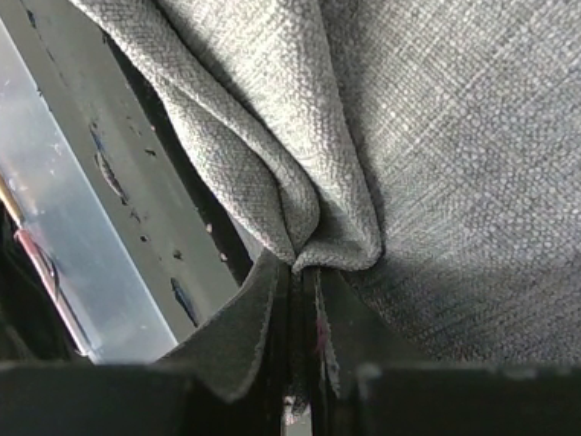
- I need the actual distance from pixel (301, 171) to pixel (339, 116), not the on-screen one.
- In the real scene, pixel (301, 171) and pixel (339, 116) are separated by 0.7 inches, point to point.
- Of pixel (301, 171) and pixel (468, 144), is the latter farther from the camera?
- no
- how much behind pixel (339, 116) is pixel (282, 217)
- Depth-wise, pixel (282, 217) exceeds pixel (339, 116) by 1.0 inches.
- Please verify whether the lens is less than 7.7 inches from pixel (49, 209).
- no
- Tell me the distance from the viewpoint to pixel (246, 98).
- The camera is separated from pixel (246, 98) by 4.4 inches.
- How far into the scene is pixel (430, 266), counting from the camera?
- The distance from the camera to pixel (430, 266) is 4.5 inches.
- For the log: distance between pixel (49, 209) and pixel (468, 144)?
- Measured point to point, pixel (49, 209) and pixel (468, 144) are 16.6 inches apart.
